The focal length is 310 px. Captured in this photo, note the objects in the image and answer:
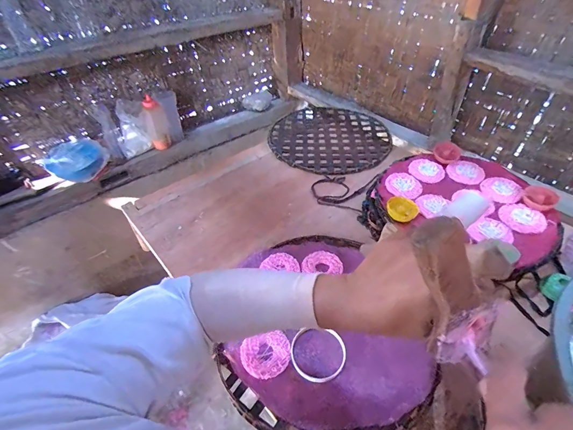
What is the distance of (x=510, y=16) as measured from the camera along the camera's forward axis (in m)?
0.805

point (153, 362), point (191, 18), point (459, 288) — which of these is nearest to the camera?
point (459, 288)

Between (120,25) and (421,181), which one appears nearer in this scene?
(421,181)

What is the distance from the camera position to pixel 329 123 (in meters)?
1.084

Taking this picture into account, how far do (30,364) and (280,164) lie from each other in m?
0.760

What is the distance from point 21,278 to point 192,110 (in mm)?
841

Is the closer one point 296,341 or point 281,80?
point 296,341

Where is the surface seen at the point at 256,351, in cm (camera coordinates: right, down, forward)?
(-4.9, 22.6, 51.5)

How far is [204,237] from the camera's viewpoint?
2.373 ft

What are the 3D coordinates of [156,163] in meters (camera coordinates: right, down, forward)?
(-0.480, -0.192, 1.155)

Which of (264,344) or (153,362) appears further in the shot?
(264,344)

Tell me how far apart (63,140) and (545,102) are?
54.32 inches

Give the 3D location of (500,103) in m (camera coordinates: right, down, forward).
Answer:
(0.606, -0.316, 0.887)

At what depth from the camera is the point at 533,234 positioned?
1.996 ft

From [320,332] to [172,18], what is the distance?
1.177 m

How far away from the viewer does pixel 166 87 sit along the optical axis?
1.188 metres

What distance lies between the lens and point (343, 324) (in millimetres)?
276

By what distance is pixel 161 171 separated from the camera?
1.169m

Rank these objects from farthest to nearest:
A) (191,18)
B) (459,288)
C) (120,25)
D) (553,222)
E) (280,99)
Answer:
(280,99), (191,18), (120,25), (553,222), (459,288)

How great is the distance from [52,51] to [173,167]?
0.478 meters

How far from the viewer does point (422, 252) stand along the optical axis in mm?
170

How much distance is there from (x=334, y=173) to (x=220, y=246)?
0.381 meters

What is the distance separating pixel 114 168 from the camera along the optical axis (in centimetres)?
106.5
